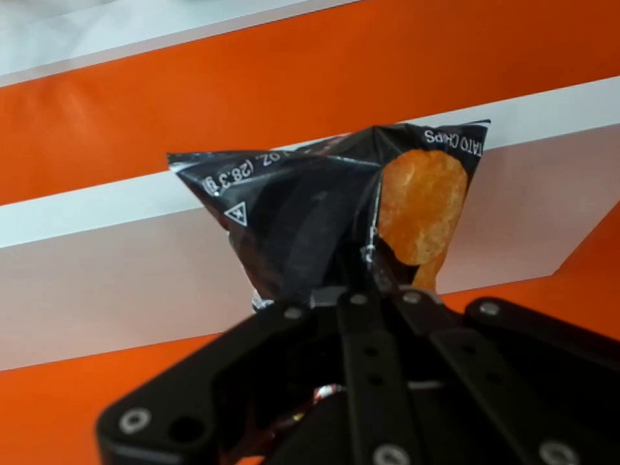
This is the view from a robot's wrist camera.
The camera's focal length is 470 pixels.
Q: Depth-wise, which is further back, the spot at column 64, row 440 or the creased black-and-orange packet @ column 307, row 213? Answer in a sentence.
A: The spot at column 64, row 440 sits farther back.
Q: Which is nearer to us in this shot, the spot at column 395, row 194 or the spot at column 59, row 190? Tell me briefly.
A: Looks like the spot at column 395, row 194.
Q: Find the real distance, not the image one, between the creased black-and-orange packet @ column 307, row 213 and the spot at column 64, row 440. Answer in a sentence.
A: They're about 34.0 centimetres apart.
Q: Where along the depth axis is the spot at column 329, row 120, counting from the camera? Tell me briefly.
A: 53.1 centimetres, roughly.
